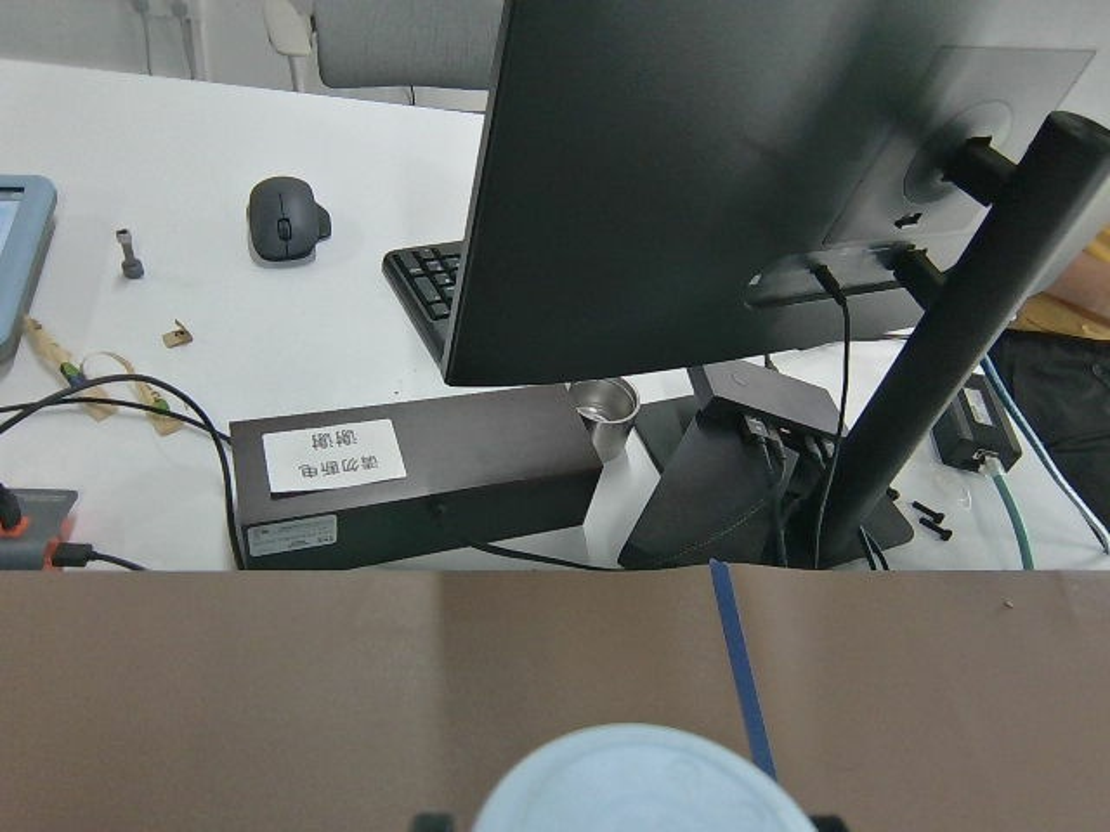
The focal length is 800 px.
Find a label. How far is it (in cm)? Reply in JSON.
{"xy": [349, 455], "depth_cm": 50.0}
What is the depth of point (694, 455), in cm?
58.9
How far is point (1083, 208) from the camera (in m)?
0.382
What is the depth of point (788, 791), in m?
0.373
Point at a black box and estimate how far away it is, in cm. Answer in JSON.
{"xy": [503, 463], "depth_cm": 51.8}
